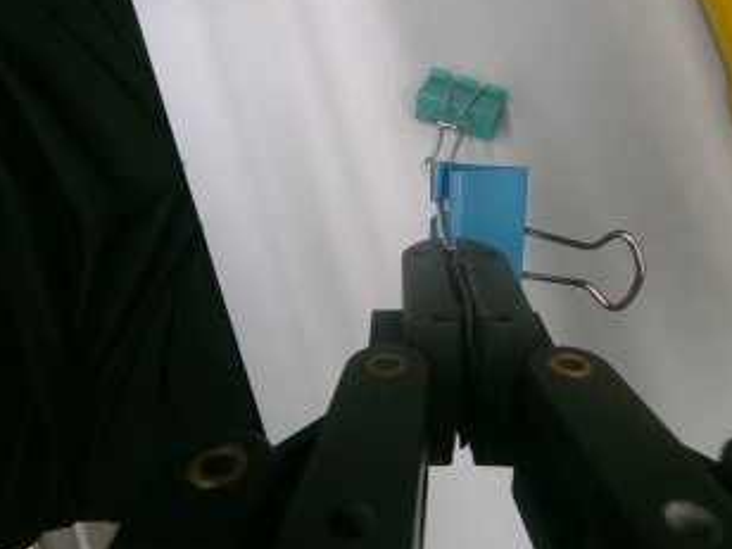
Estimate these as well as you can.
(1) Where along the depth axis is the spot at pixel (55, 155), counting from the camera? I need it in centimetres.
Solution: 33.8
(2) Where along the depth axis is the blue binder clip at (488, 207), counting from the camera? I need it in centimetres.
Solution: 12.9
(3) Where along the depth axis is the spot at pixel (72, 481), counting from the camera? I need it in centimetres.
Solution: 37.9
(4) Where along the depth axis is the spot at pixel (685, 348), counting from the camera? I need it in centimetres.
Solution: 25.1
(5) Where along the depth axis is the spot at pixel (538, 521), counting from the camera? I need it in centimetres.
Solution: 7.0
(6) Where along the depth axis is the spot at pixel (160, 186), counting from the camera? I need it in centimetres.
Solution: 36.5
